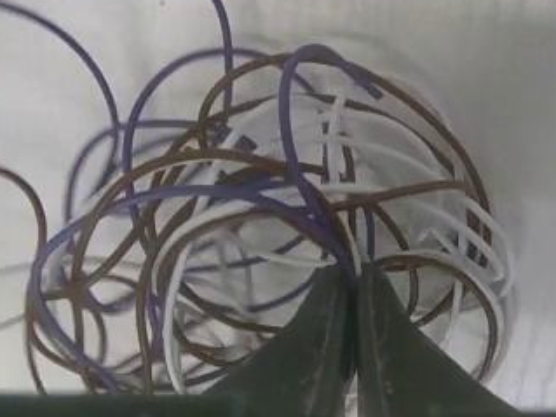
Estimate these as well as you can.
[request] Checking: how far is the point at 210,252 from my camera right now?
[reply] Approximately 183 millimeters.
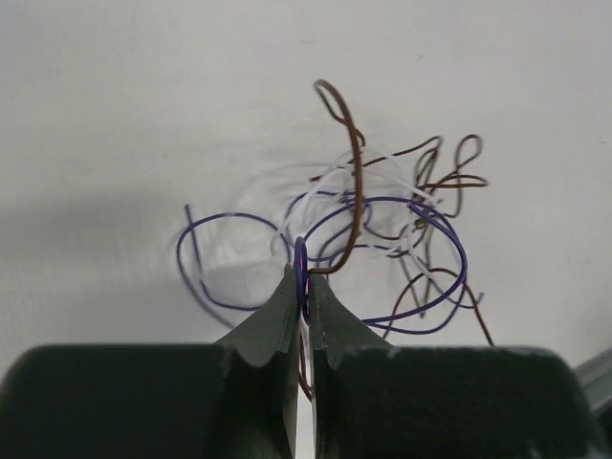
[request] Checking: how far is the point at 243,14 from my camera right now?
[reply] Approximately 208 millimeters.
